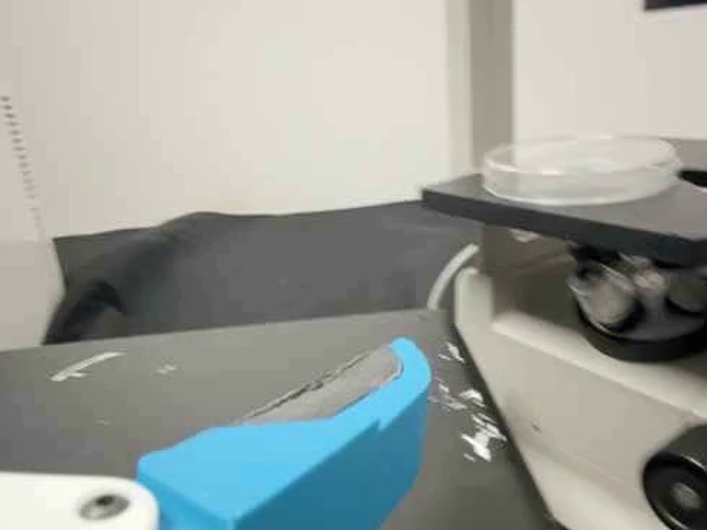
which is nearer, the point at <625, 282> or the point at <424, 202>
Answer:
point at <625, 282>
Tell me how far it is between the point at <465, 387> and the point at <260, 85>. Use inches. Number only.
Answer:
32.4
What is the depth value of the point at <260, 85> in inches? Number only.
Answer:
38.6
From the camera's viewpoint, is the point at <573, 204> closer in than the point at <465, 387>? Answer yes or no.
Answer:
No
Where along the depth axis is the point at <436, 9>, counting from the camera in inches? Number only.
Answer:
36.4
